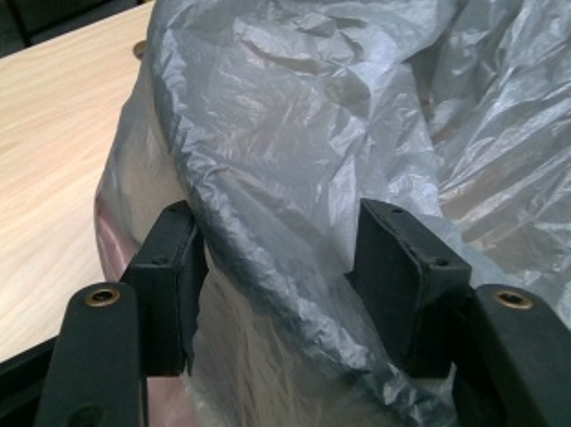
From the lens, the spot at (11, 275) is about 30.1 centimetres away.
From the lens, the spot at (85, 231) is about 33.9 centimetres away.
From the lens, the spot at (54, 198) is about 34.7 centimetres away.
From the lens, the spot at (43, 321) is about 29.2 centimetres away.
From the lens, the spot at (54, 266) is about 31.6 centimetres away.
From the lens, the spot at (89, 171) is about 37.2 centimetres away.
